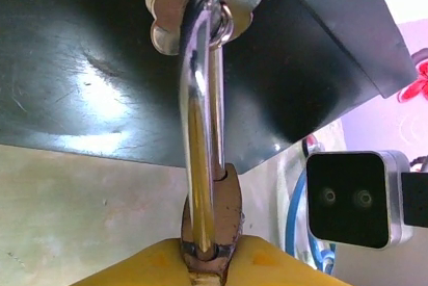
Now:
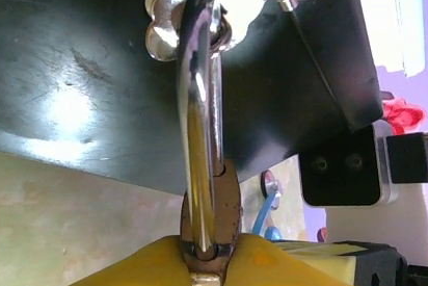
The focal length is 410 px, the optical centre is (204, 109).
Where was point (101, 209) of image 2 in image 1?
[138, 165]
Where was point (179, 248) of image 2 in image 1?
on the gripper
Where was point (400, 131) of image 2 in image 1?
out of view
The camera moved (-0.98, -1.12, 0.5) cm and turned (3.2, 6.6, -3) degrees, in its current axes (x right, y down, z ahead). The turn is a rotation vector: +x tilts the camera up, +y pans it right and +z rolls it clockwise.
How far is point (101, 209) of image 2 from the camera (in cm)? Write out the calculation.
In image 1: (138, 165)
Lens distortion: small
With the camera's turn undone = (138, 165) rotated by (-3.2, -6.6, 3) degrees = (84, 185)
Parallax in y = 185 − 209 = -24 px
Pixels from centre = 185 − 109 = 76 px
Depth = (focal length × move down − pixels from centre × move ahead) / parallax = (410 × (-1.12) − 76 × 0.5) / (-24) = (-459.2 − 38) / (-24) = -497.2 / (-24) = 20.7 cm
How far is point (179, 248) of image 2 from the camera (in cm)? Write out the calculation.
In image 1: it moves with the camera, so can't triangulate
Depth ≈ 8.6 cm
